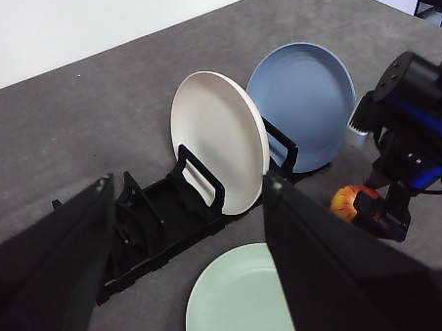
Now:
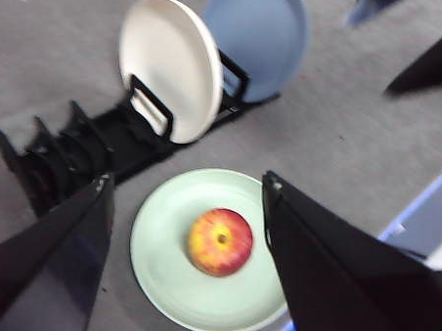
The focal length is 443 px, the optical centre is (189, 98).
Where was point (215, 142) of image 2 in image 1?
hidden
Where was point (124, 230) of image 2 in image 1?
[179, 308]
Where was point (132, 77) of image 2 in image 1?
[181, 147]
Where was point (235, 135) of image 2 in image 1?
hidden
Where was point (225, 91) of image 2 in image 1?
[273, 161]
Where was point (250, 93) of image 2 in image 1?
[299, 162]
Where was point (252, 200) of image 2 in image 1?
hidden
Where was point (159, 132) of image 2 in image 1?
[209, 203]
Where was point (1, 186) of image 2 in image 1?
hidden
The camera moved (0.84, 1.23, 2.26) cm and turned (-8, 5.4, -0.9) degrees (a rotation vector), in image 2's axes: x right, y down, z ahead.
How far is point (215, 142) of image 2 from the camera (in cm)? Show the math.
Match in image 1: hidden, so can't triangulate
Depth by eye ≈ 64.1 cm
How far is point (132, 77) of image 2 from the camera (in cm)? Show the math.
Match in image 1: (181, 147)
Lens distortion: small
Without the rotation = (181, 147) rotated by (8, -5.4, 0.9) degrees = (139, 85)
Shift in y = 85 - 77 = 8 px, too small to triangulate
Depth by eye ≈ 62.7 cm
